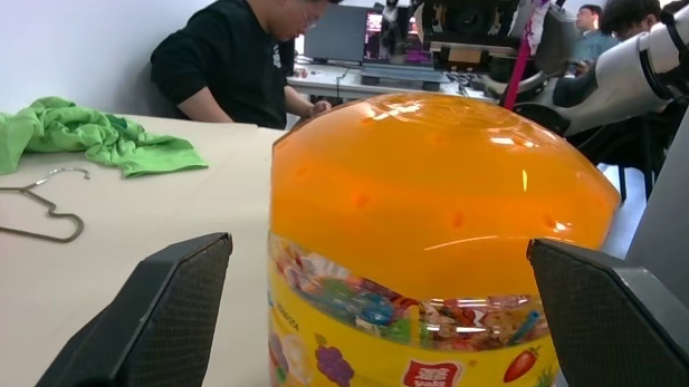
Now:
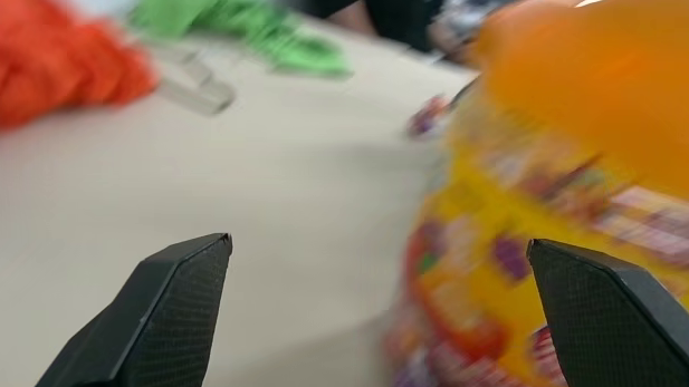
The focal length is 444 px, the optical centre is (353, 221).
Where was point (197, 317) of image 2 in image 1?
on the gripper
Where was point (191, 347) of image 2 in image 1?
on the gripper
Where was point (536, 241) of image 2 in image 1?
on the gripper
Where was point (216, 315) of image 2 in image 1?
on the gripper
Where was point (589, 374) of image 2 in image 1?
on the gripper
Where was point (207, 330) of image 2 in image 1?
on the gripper
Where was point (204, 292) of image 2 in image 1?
on the gripper
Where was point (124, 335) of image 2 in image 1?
on the gripper
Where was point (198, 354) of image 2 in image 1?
on the gripper
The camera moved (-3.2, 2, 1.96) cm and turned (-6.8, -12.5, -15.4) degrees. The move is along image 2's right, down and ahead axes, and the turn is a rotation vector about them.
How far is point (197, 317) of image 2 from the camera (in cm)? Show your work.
In image 1: it moves with the camera, so can't triangulate
Depth ≈ 8.0 cm
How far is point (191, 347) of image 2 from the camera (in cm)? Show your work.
In image 1: it moves with the camera, so can't triangulate
Depth ≈ 7.7 cm
